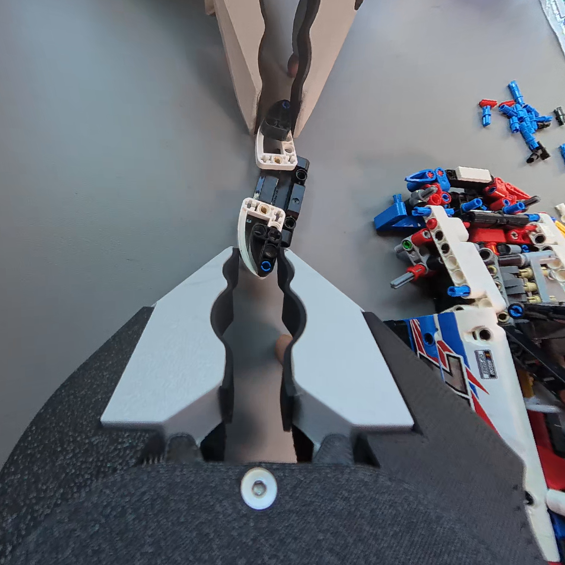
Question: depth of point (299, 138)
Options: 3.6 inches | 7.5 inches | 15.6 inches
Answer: 7.5 inches

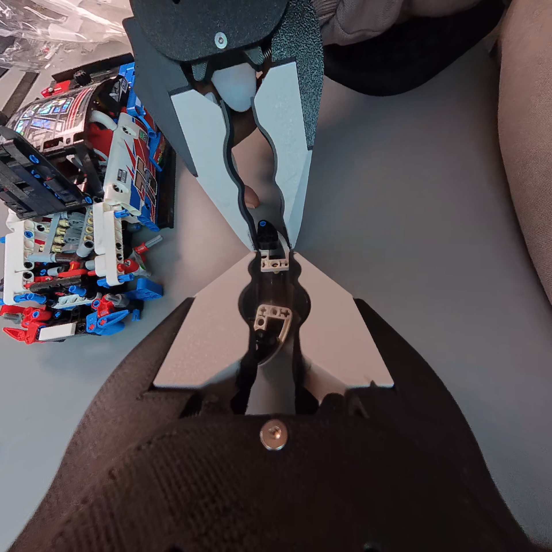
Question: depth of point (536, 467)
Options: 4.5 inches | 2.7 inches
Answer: 4.5 inches

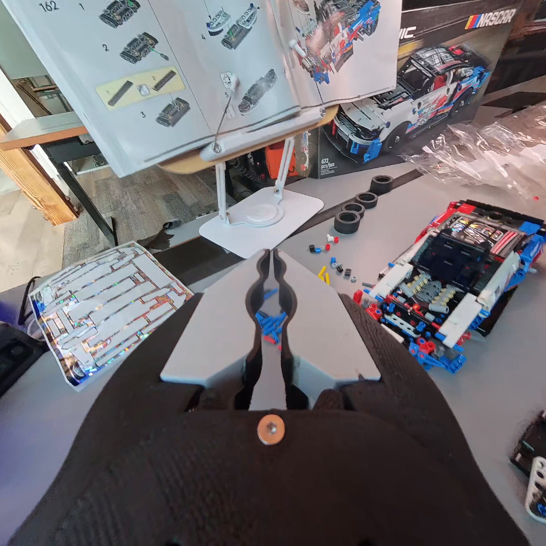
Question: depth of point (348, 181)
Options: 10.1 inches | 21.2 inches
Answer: 21.2 inches

